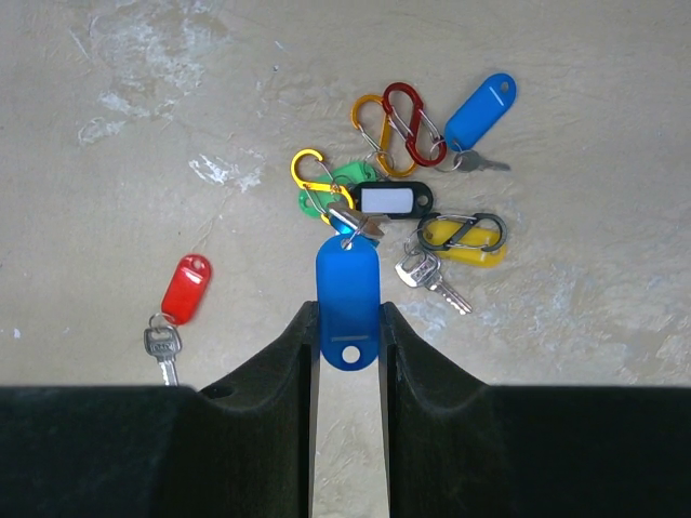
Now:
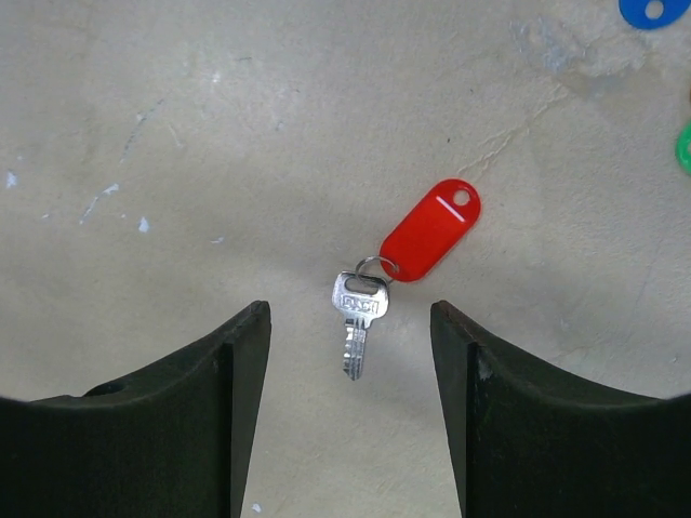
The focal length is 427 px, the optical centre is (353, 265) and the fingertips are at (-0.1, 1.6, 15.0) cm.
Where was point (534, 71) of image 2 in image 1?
[211, 183]
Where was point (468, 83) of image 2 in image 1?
[178, 199]
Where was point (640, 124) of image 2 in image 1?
[277, 197]
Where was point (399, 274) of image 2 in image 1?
[177, 321]
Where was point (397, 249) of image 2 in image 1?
[171, 305]
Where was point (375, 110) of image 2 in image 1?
[134, 227]
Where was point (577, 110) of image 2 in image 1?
[241, 198]
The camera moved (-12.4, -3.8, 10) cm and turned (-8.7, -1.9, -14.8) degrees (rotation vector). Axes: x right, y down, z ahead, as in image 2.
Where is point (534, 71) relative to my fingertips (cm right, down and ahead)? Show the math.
Same point in image 1: (211, 183)
Lens distortion: small
Corrected for the turn = (211, 183) rotated by (8.7, 1.9, 14.8) degrees = (255, 81)
Parallax in x = 255 - 534 = -279 px
Pixels from centre = 255 - 353 = -98 px
Depth = (focal length · move right - pixels from centre · move ahead) / parallax = (427 · (-12.4) - (-98) · 10) / (-279) = (-5294.8 - (-980)) / (-279) = -4314.8 / (-279) = 15.5 cm
Right of the camera = (x - centre x) · depth / focal length = (534 - 353) · 15.5 / 427 = 6.6 cm
Down from the camera = (y - centre y) · depth / focal length = (71 - 265) · 15.5 / 427 = -7.0 cm
Offset = (right, down, depth) - fingertips = (6.6, -7.0, 15.5) - (-0.1, 1.6, 15.0) = (6.7, -8.6, 0.5) cm
Would closing now pinch that exact spot? no
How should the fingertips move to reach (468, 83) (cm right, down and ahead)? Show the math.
Same point in image 1: (178, 199)
Lens distortion: small
Corrected for the turn = (178, 199) rotated by (8.7, 1.9, 14.8) degrees = (219, 90)
Parallax in x = 219 - 468 = -249 px
Pixels from centre = 219 - 353 = -134 px
Depth = (focal length · move right - pixels from centre · move ahead) / parallax = (427 · (-12.4) - (-134) · 10) / (-249) = (-5294.8 - (-1340)) / (-249) = -3954.8 / (-249) = 15.9 cm
Right of the camera = (x - centre x) · depth / focal length = (468 - 353) · 15.9 / 427 = 4.3 cm
Down from the camera = (y - centre y) · depth / focal length = (83 - 265) · 15.9 / 427 = -6.8 cm
Offset = (right, down, depth) - fingertips = (4.3, -6.8, 15.9) - (-0.1, 1.6, 15.0) = (4.4, -8.4, 0.9) cm
Would closing now pinch that exact spot? no
